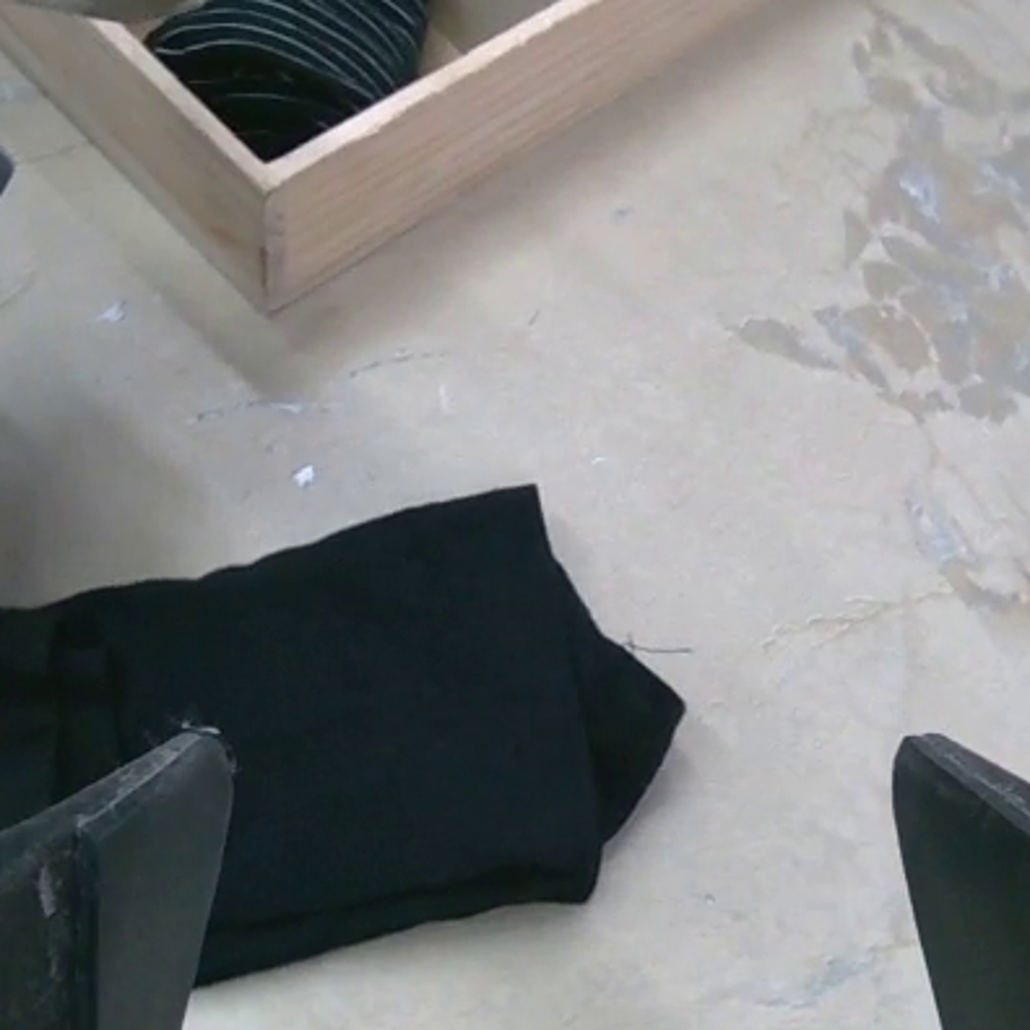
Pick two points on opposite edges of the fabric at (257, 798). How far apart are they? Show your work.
True size ≈ 9.4 cm
Edges: (209, 575), (293, 959)
Size in the image = √((293 − 209)² + (959 − 575)²) = 393 px
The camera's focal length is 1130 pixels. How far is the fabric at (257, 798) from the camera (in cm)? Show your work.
Distance = focal length × true size / size in the image = 1130 × 9.4 / 393 = 27.0 cm
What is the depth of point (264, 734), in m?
0.263
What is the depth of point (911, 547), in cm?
33.0
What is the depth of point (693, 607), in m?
0.309
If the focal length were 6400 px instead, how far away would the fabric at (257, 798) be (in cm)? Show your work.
Distance = focal length × true size / size in the image = 6400 × 9.4 / 393 = 153.1 cm
